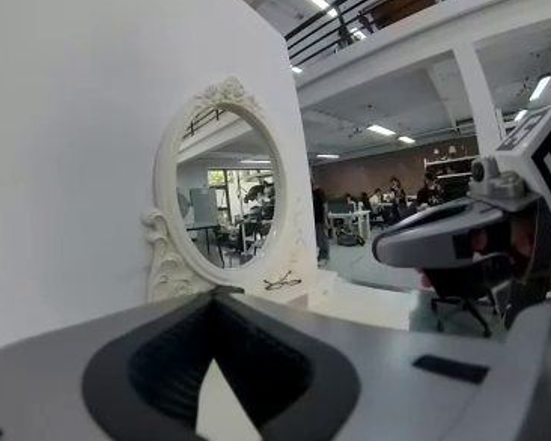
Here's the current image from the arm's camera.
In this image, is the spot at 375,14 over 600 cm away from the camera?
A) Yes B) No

B

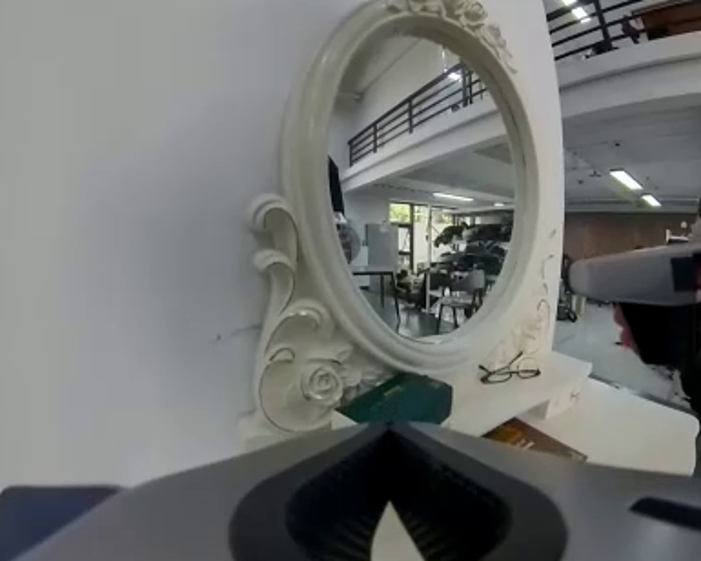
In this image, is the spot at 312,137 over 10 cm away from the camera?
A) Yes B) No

A

